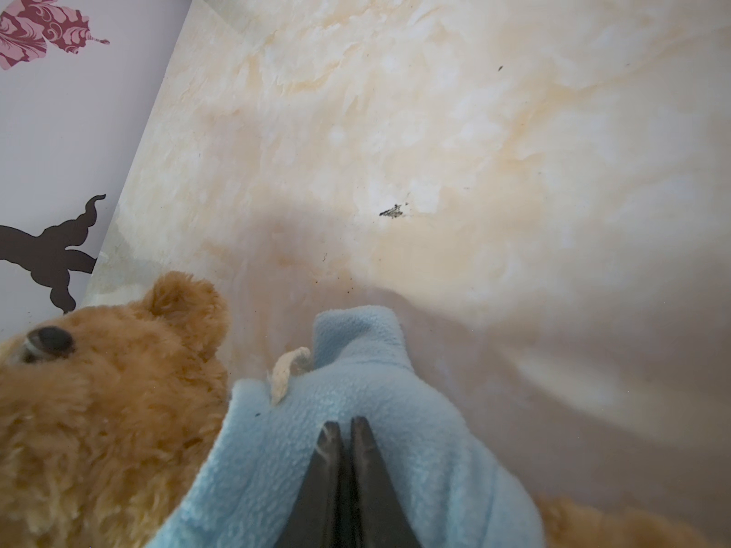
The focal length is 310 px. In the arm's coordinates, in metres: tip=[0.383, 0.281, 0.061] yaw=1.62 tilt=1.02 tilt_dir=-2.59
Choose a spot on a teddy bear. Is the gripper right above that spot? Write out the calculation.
Teddy bear: pixel (69, 436)
Where the gripper would land: (340, 435)
Error right in the picture ≈ -0.085 m
Error up in the picture ≈ -0.001 m
Picture right, in the arm's axes = (cos(yaw), sin(yaw)) = (cos(1.62), sin(1.62)) = (-0.049, 0.999)
Picture up, in the arm's axes = (-sin(yaw), cos(yaw)) = (-0.999, -0.049)
Move = error right × picture right + error up × picture up = -0.085 × (-0.049, 0.999) + (-0.001) × (-0.999, -0.049) = (0.005, -0.085) m
Target = tip + move = (0.383, 0.281) + (0.005, -0.085) = (0.388, 0.196) m
Length of the move = √(0.005² + (-0.085)²) = 0.085 m
Lined up (within 0.02 m)? 0.085 ≥ 0.02, so no
